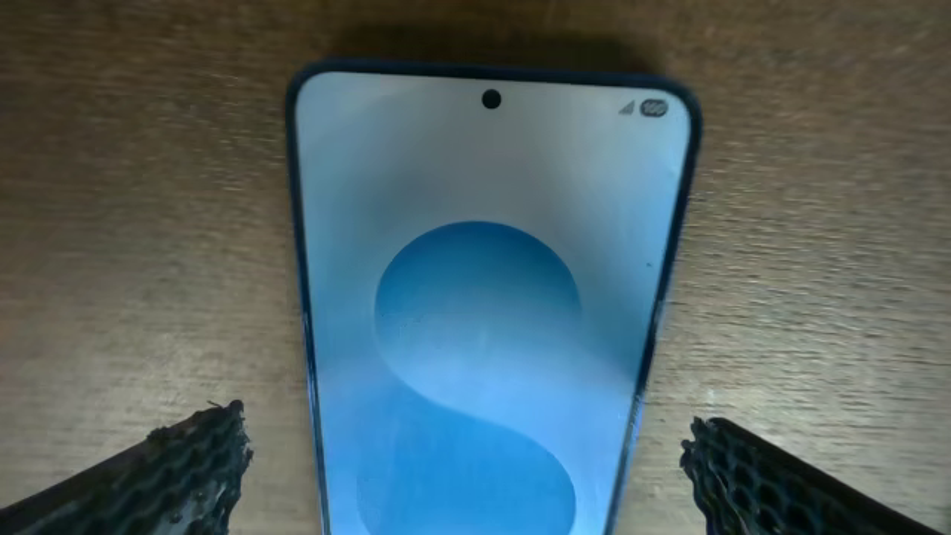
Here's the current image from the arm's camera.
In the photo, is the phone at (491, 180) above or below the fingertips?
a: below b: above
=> b
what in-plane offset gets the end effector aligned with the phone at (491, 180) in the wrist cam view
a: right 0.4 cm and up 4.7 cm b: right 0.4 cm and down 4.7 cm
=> a
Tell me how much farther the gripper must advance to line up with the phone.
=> 1.9 cm.
